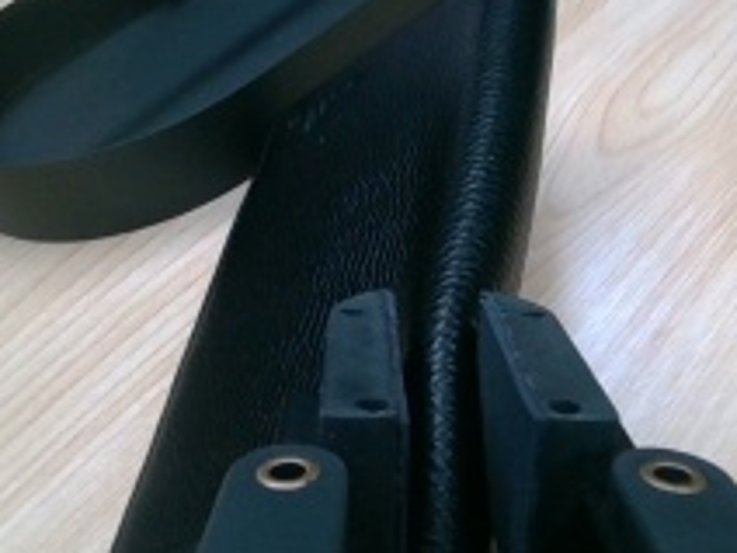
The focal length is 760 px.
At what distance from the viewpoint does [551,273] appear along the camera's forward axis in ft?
0.636

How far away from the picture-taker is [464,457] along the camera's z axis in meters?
0.096

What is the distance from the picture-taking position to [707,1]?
0.267 metres

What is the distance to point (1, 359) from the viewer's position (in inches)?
8.40

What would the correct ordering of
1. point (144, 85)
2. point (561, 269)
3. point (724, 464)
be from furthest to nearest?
1. point (144, 85)
2. point (561, 269)
3. point (724, 464)

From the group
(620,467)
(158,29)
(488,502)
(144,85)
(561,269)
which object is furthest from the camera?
(158,29)

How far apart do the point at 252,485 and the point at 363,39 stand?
0.215 m

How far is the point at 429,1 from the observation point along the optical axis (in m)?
0.278

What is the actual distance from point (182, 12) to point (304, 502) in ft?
1.076

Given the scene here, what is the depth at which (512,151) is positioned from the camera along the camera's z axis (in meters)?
0.158

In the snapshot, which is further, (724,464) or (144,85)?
(144,85)

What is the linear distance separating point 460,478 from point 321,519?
3.3 centimetres

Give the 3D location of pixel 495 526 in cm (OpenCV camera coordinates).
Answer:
(1.5, 3.0, 8.9)

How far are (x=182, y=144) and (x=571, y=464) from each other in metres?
0.182

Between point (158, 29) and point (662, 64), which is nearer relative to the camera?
point (662, 64)

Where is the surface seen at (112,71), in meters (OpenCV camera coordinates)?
(-0.109, -0.087, 0.324)

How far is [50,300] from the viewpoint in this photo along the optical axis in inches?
8.95

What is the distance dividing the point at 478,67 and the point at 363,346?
0.348 feet

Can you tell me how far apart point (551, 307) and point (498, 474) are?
103 mm

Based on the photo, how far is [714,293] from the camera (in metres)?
0.179

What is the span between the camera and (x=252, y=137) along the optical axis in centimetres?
24.2

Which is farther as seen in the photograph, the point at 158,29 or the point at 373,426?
the point at 158,29

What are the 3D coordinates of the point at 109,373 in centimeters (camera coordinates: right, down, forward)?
(-7.0, 2.6, 20.1)
